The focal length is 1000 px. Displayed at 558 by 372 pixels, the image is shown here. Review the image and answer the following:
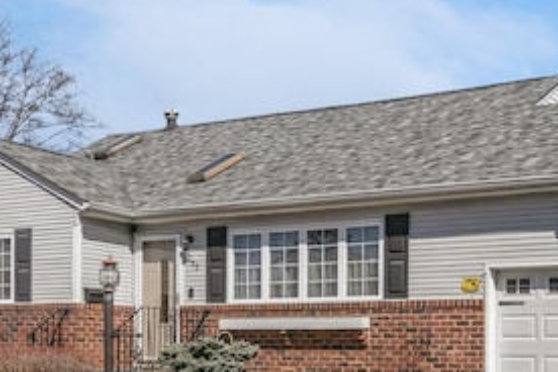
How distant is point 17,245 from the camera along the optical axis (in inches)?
767

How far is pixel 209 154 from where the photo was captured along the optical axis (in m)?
21.9

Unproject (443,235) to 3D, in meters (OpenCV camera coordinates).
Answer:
(2.66, 0.80, 15.97)

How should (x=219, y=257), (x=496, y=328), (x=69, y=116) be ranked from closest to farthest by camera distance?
(x=496, y=328)
(x=219, y=257)
(x=69, y=116)

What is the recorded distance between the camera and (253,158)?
20575 millimetres

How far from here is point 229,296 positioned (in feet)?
59.7

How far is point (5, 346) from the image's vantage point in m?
19.2

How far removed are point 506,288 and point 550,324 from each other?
96 cm

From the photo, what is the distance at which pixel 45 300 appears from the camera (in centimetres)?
1899

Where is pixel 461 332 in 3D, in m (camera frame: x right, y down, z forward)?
(2.88, 2.31, 15.48)

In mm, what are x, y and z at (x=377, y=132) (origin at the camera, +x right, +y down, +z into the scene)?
(1952, -1062, 19818)

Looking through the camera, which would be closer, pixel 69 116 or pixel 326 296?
pixel 326 296

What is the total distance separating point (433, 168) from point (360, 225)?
1567mm

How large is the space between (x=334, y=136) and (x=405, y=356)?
5895 mm

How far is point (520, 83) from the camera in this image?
20247 millimetres

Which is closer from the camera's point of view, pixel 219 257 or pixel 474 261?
pixel 474 261

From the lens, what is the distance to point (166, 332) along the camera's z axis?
62.1ft

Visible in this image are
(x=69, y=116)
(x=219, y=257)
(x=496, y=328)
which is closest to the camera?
(x=496, y=328)

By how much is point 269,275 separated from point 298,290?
67 centimetres

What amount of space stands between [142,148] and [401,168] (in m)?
8.73

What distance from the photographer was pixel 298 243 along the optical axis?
57.7 feet

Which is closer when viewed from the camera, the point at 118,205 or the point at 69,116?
the point at 118,205

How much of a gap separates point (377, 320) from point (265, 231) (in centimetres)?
286
